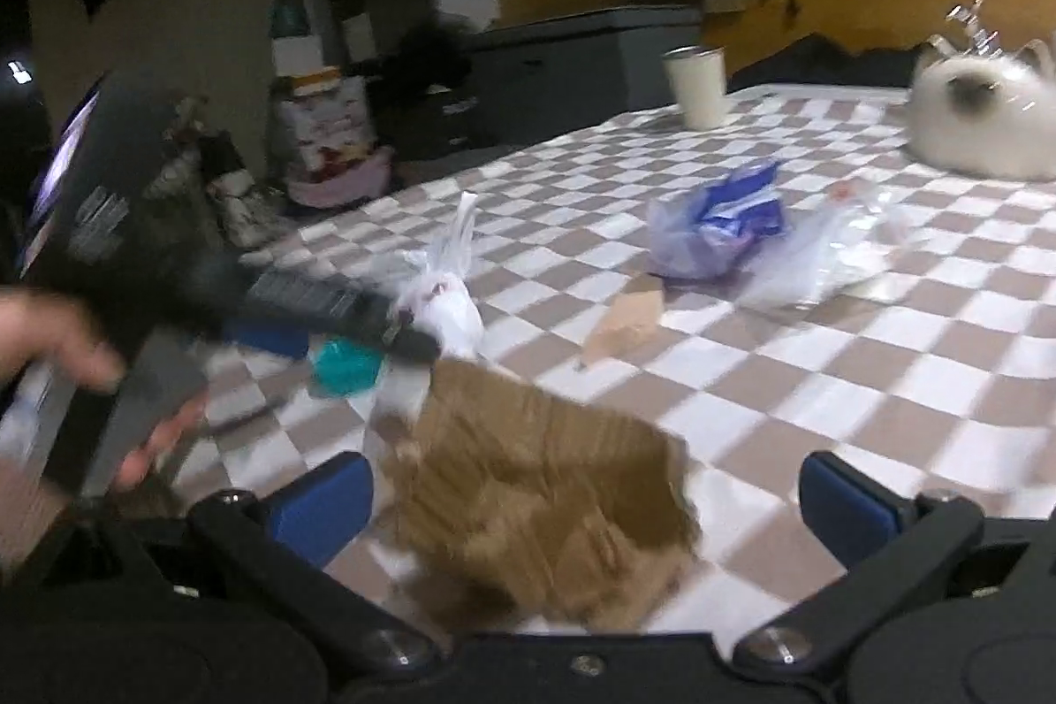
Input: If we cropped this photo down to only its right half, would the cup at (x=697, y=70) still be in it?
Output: yes
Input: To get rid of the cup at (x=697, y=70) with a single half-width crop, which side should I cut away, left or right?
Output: right
